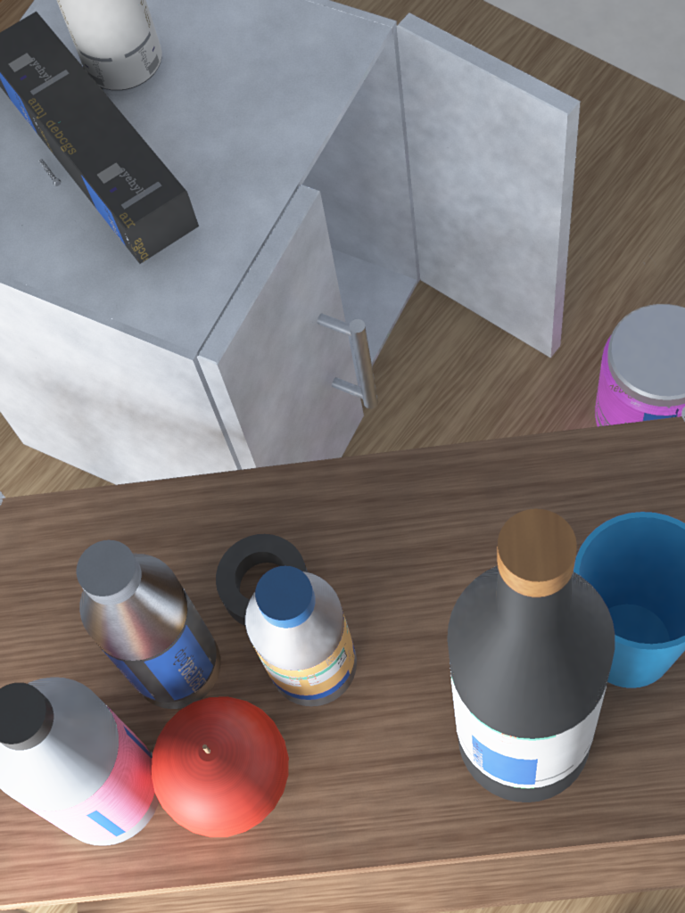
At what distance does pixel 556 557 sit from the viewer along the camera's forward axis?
20.56 inches

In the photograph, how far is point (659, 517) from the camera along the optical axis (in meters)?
0.726

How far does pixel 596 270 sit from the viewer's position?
118.4 cm

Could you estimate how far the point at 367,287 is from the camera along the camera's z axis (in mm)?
1194

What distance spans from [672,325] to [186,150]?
0.387m

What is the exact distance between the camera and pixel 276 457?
98.0 cm

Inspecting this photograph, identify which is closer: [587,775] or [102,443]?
[587,775]

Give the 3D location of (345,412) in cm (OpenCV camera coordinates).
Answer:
(0.2, -3.5, 109.3)

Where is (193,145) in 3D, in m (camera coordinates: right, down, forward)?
(-0.096, -0.200, 0.888)

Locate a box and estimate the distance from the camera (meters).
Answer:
[93, 140], 0.850 meters

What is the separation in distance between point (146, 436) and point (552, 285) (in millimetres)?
329

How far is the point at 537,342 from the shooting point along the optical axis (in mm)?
1144

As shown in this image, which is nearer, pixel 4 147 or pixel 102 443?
pixel 4 147

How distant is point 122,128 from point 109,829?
0.419 meters

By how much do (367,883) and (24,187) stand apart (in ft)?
1.739

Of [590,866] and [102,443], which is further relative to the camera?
[102,443]

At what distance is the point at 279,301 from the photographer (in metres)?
0.872

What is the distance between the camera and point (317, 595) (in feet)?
2.405
